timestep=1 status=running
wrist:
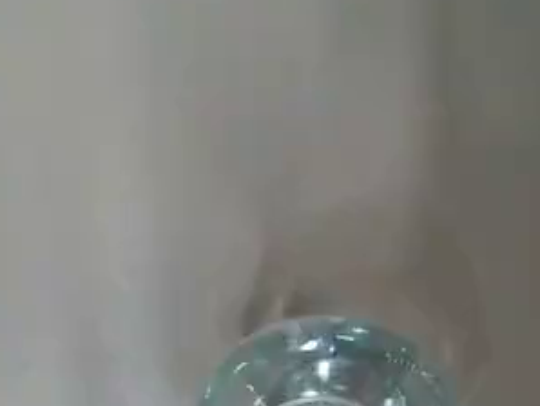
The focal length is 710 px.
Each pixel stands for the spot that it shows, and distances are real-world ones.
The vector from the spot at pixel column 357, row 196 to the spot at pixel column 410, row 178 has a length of 0.02 meters.
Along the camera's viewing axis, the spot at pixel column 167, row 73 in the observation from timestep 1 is 0.24 meters out.
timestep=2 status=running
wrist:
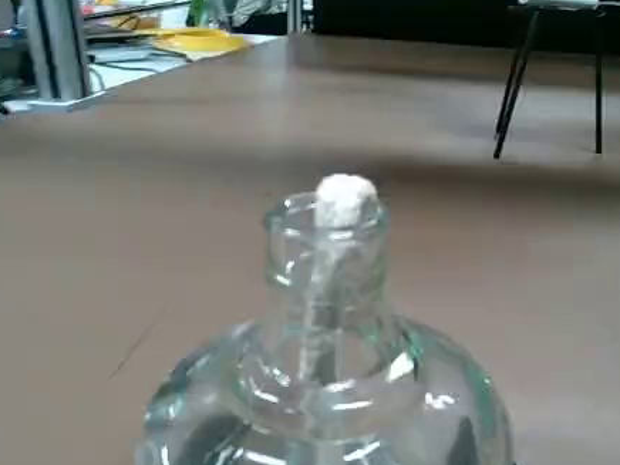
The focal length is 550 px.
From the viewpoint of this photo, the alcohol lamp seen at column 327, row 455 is 0.10 meters away.
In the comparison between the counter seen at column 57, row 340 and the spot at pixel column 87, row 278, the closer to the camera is the counter seen at column 57, row 340.
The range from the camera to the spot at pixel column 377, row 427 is 0.11 meters.
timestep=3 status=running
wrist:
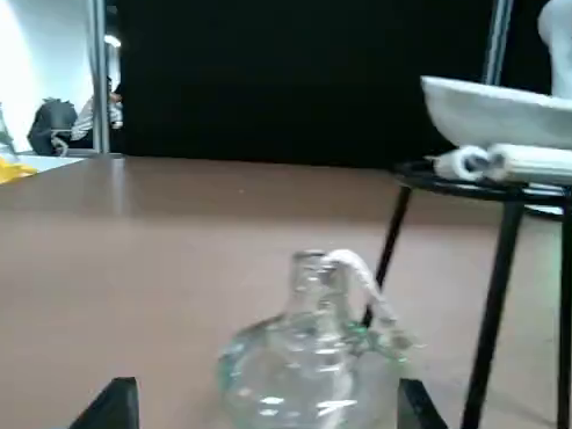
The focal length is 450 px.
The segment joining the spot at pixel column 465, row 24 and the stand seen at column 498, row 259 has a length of 1.37 meters.
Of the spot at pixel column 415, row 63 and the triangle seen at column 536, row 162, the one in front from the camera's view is the triangle seen at column 536, row 162.
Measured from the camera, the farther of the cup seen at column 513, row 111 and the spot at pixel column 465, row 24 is the spot at pixel column 465, row 24.
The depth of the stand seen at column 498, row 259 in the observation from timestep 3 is 0.15 meters.
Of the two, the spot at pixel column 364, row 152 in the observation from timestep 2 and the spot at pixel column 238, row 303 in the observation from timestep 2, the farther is the spot at pixel column 364, row 152 in the observation from timestep 2.
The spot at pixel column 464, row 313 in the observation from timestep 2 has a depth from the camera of 0.24 meters.
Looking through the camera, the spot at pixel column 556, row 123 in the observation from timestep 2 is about 0.64 meters away.
